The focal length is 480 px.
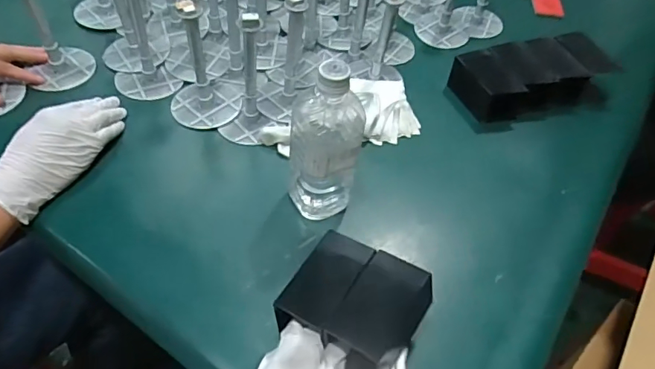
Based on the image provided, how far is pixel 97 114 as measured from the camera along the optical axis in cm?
59.3

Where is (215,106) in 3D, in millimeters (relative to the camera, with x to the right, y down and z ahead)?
(-156, -109, 673)

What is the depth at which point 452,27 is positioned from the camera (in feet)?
2.783

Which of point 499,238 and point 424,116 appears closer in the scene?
point 499,238

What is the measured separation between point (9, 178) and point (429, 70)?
600 mm

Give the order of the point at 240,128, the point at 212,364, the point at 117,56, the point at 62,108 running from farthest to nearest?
the point at 117,56 > the point at 240,128 > the point at 62,108 > the point at 212,364

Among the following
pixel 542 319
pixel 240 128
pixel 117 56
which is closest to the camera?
pixel 542 319

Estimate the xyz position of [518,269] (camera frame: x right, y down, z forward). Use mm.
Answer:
(222, 99, 562)

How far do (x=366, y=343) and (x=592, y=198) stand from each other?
38.6 centimetres

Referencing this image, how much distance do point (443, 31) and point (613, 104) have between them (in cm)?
29.4

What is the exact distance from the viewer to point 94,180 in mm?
593

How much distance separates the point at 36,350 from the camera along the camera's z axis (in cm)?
61.8

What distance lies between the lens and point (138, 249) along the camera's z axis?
1.773ft

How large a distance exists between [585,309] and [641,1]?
2.757ft

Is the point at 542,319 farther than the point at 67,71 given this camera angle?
No

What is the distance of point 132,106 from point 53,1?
28.3cm

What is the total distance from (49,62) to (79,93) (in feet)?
0.204

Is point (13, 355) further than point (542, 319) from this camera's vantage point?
Yes

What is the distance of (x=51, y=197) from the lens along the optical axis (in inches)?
21.95

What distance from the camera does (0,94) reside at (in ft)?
2.094

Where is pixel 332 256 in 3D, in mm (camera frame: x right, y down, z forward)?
(5, 68, 456)

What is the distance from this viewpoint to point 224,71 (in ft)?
2.366

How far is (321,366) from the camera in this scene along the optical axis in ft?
1.353
